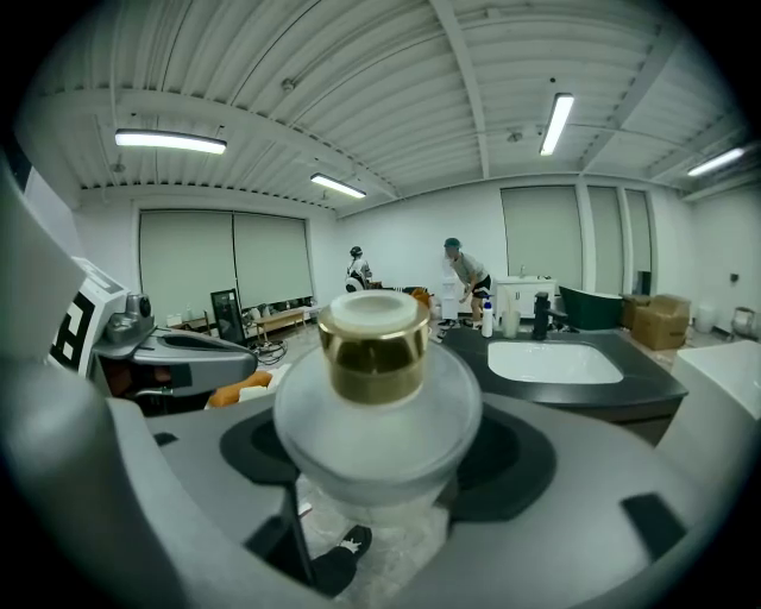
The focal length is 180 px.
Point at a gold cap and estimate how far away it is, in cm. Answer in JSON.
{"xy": [378, 349], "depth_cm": 6.1}
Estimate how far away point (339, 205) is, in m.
3.85
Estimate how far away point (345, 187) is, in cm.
238.7
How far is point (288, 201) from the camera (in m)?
3.10
